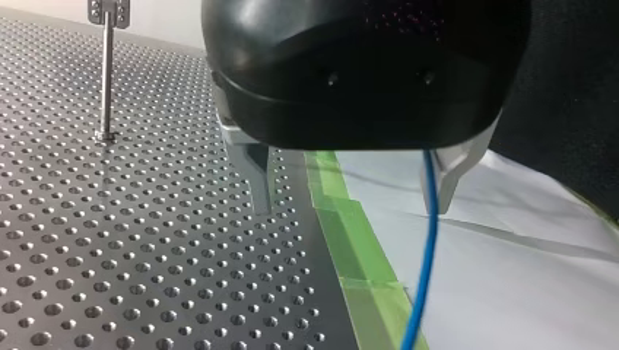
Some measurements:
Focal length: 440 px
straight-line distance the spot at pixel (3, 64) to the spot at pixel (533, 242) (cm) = 62
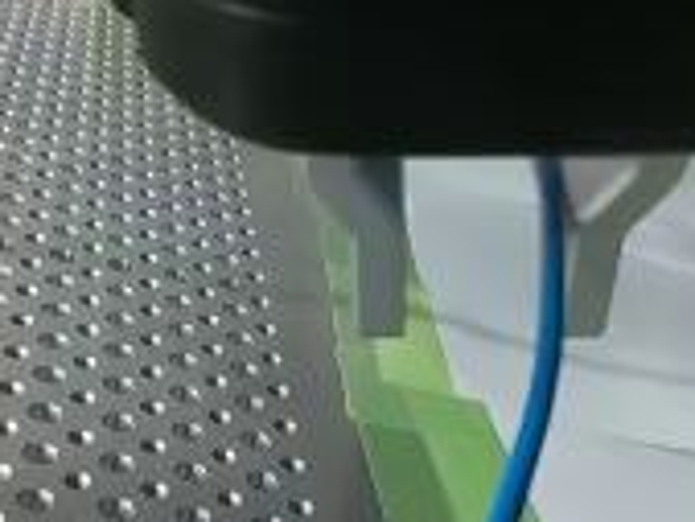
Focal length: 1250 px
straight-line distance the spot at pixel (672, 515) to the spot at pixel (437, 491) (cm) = 8
